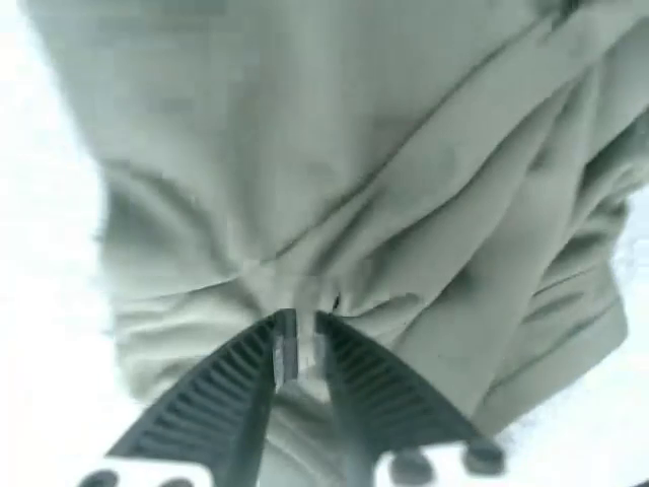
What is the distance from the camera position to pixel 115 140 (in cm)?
13.6

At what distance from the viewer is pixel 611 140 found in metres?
0.146

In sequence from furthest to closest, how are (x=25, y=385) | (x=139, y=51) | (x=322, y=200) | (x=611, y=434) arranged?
(x=611, y=434) → (x=25, y=385) → (x=322, y=200) → (x=139, y=51)

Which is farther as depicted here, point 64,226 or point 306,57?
point 64,226

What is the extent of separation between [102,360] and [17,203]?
0.220 feet

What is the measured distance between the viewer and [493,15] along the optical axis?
0.431ft

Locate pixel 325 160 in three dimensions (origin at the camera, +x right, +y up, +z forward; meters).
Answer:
(0.001, 0.026, 0.143)

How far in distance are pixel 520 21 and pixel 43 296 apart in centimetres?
18.1

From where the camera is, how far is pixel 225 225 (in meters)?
0.149

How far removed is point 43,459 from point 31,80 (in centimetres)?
16.3

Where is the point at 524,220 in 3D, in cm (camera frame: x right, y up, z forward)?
(6.7, 0.8, 15.3)

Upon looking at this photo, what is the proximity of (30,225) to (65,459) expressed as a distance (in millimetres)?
114

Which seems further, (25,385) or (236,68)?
(25,385)

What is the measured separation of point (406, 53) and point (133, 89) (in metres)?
0.078

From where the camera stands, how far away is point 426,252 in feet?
0.504

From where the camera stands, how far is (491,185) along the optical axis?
0.147 metres

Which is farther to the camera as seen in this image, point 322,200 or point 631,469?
point 631,469

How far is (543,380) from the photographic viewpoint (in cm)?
18.1

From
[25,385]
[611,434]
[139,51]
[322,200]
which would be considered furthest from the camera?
[611,434]

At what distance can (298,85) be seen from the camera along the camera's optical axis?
0.435 ft

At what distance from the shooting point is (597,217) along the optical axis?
154mm

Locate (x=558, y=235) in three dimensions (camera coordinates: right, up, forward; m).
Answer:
(0.079, 0.003, 0.153)

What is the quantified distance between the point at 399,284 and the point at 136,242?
88 mm
